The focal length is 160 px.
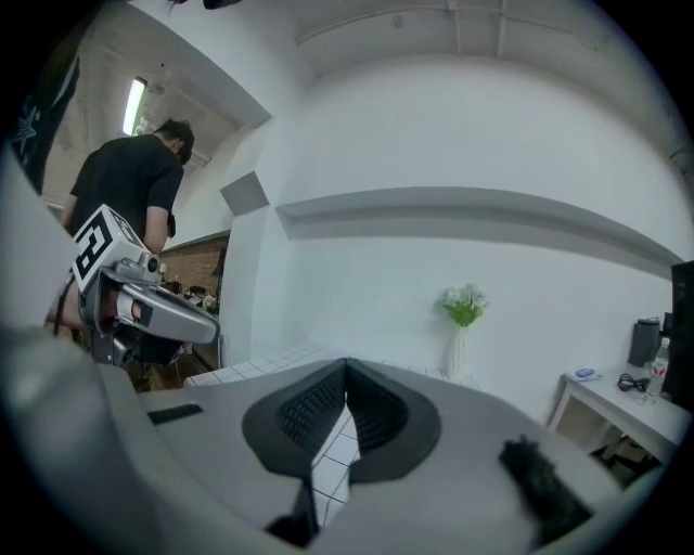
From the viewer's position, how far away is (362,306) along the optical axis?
743 millimetres

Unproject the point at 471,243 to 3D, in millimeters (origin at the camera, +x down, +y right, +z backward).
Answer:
(-139, 517, -587)

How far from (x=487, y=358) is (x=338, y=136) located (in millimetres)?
1273

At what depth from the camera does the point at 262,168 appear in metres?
0.722

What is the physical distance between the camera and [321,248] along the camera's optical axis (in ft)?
2.827

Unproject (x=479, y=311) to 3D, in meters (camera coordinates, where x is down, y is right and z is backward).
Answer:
(0.125, 0.464, -0.479)

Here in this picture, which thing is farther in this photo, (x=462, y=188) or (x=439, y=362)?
(x=439, y=362)

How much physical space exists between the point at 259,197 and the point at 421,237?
0.864 metres

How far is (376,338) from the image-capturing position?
2.297ft

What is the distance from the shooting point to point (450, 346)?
580 millimetres

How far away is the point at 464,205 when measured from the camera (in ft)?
1.934

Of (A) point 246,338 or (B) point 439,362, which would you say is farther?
(A) point 246,338

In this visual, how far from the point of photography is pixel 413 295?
66.3 centimetres

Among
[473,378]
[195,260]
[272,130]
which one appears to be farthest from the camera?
[195,260]

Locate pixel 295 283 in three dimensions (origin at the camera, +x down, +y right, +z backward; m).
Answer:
(0.041, -0.300, -0.905)

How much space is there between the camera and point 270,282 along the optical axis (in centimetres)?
85.0

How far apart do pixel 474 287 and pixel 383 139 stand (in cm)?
73.6

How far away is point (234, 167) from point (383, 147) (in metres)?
0.890

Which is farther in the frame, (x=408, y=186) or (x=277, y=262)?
(x=277, y=262)

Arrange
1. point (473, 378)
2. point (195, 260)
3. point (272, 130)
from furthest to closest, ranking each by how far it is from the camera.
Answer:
point (195, 260) > point (272, 130) > point (473, 378)

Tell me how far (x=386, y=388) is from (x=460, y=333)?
1.977ft

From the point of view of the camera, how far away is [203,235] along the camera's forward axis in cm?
129.2

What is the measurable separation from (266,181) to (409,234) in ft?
2.582
